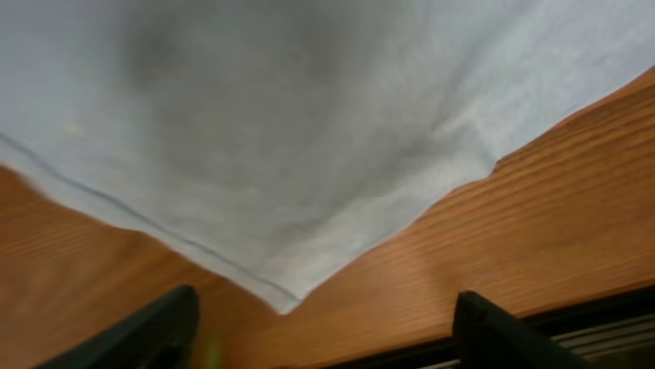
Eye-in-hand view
farther from camera (the spot at pixel 245,207 vs the spot at pixel 478,230) ... The spot at pixel 478,230
the spot at pixel 606,293 depth estimate ... 24.8 centimetres
depth of the spot at pixel 195,66 ... 12.0 centimetres
